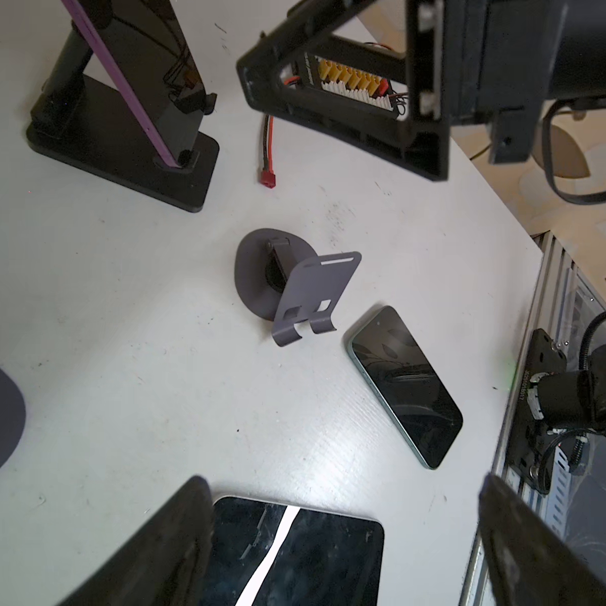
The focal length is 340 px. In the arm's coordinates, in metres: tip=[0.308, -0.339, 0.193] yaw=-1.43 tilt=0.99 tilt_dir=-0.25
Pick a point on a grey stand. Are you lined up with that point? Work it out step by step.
Grey stand: pixel (289, 283)
Going straight down, the gripper lands at: (214, 478)
Error right in the picture ≈ 0.017 m
Error up in the picture ≈ 0.114 m
Picture right, in the arm's axes = (cos(yaw), sin(yaw)) = (cos(-1.43), sin(-1.43)) = (0.140, -0.990)
Picture up, in the arm's axes = (-sin(yaw), cos(yaw)) = (0.990, 0.140)
Move = error right * picture right + error up * picture up = 0.017 * (0.140, -0.990) + 0.114 * (0.990, 0.140) = (0.115, -0.001) m
New position = tip + move = (0.308, -0.339) + (0.115, -0.001) = (0.423, -0.340) m
Distance to move = sqrt(0.115^2 + (-0.001)^2) = 0.115 m
Lined up (within 0.02 m)? 0.115 >= 0.02, so no
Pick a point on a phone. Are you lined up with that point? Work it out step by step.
Phone: pixel (387, 354)
Going straight down, the gripper lands at: (214, 478)
Error right in the picture ≈ 0.143 m
Error up in the picture ≈ 0.100 m
Picture right, in the arm's axes = (cos(yaw), sin(yaw)) = (cos(-1.43), sin(-1.43)) = (0.140, -0.990)
Picture up, in the arm's axes = (-sin(yaw), cos(yaw)) = (0.990, 0.140)
Move = error right * picture right + error up * picture up = 0.143 * (0.140, -0.990) + 0.100 * (0.990, 0.140) = (0.119, -0.128) m
New position = tip + move = (0.308, -0.339) + (0.119, -0.128) = (0.427, -0.467) m
Distance to move = sqrt(0.119^2 + (-0.128)^2) = 0.175 m
Lined up (within 0.02 m)? 0.175 >= 0.02, so no
